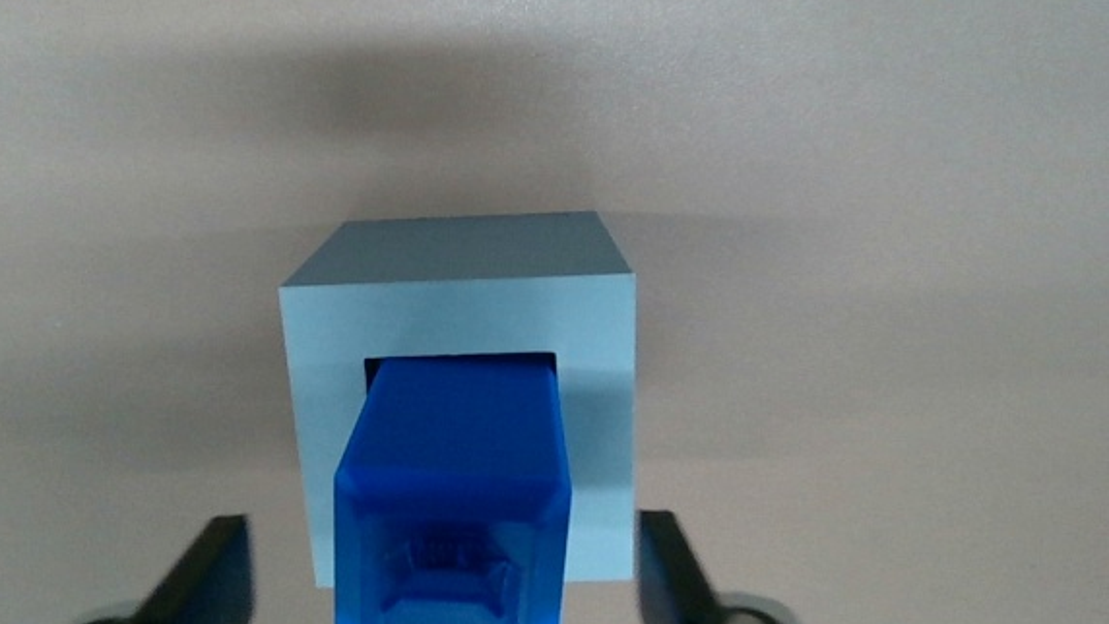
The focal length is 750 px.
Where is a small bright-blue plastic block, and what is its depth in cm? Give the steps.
Position in the image: (452, 489)
Edges: (336, 525), (567, 525)
Size in pixels = 567 - 336 = 231 px
Physical size ≈ 4.5 cm
Distance from the camera = focal length · physical size / size in pixels = 750 · 4.5 / 231 = 14.6 cm
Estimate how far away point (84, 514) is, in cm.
29.9
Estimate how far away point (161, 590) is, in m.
0.114
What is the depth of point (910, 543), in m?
0.300
